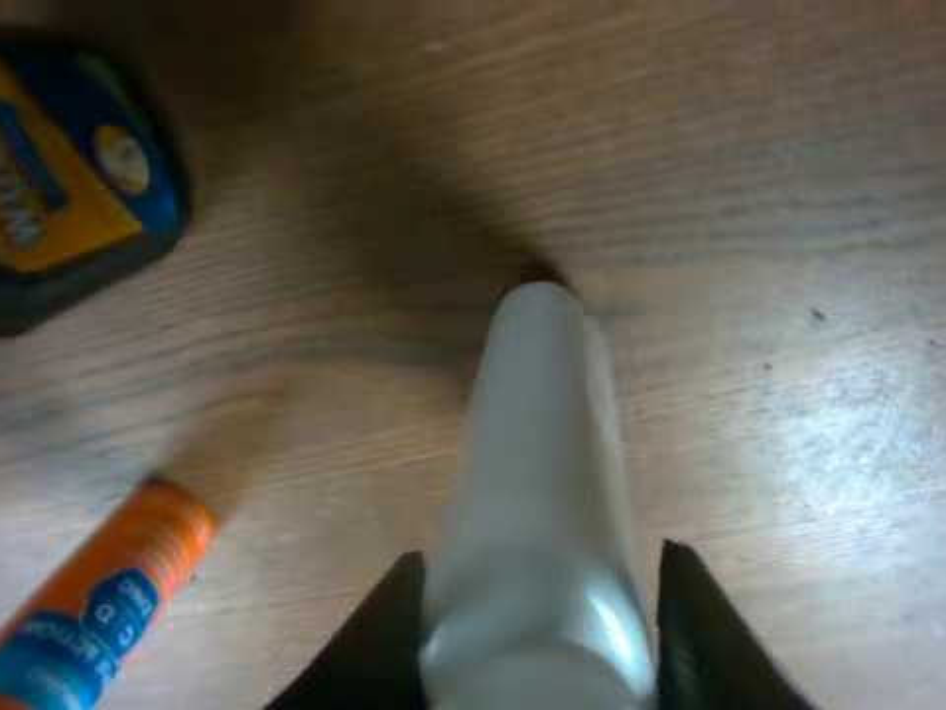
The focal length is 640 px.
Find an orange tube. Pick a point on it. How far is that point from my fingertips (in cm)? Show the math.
Where the fingertips would meet: at (513, 588), depth ≈ 9.5 cm
Orange tube: at (44, 667), depth ≈ 14.0 cm
Ahead = object depth - fingertip depth = 14.0 - 9.5 = 4.5 cm
Right of the fingertips ≈ -10.3 cm
Down from the fingertips ≈ 3.4 cm
Total distance = √(ahead² + right² + down²) = √(4.5² + (-10.3)² + 3.4²) = 11.7 cm
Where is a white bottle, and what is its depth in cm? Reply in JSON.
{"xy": [535, 622], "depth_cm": 7.5}
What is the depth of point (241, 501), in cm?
19.4
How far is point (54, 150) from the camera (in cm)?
11.2
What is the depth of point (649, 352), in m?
0.165
